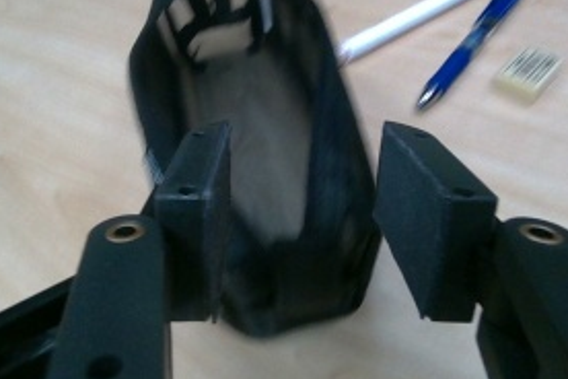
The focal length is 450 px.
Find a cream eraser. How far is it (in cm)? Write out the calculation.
Location: (525, 75)
Edge pixels: (513, 58), (543, 87)
Size in pixels = sqrt((543 - 513)^2 + (87 - 58)^2) = 42 px
Real size: about 2.4 cm
Distance from the camera = focal length * real size / size in pixels = 450 * 2.4 / 42 = 25.7 cm
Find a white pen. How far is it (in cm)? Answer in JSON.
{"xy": [398, 23], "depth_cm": 29.7}
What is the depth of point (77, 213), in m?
0.240
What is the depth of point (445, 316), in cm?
7.7
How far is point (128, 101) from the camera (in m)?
0.297
